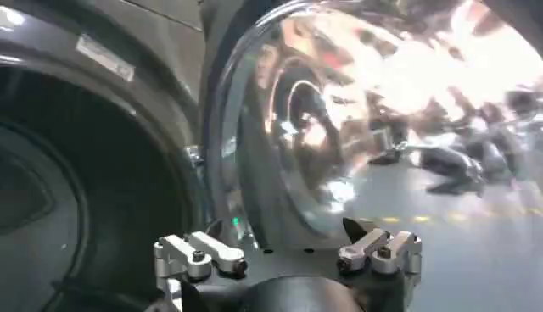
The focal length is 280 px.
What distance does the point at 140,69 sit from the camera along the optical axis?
0.422 m

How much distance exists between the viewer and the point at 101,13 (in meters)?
0.364

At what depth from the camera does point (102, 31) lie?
370 millimetres

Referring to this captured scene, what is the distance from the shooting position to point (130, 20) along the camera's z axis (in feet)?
1.357

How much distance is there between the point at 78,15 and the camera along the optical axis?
0.337m

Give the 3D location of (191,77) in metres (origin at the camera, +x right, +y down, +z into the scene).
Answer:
(-0.150, -0.152, 0.517)

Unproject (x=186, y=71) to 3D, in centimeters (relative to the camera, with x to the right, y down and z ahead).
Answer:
(-15.7, -16.0, 50.9)

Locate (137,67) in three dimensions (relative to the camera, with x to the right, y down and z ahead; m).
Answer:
(-0.202, -0.138, 0.417)

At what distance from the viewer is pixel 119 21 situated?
1.295 feet

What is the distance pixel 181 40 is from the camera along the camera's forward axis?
20.24 inches

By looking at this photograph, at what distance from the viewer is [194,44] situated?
54.5 centimetres

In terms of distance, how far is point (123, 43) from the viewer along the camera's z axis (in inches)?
15.72
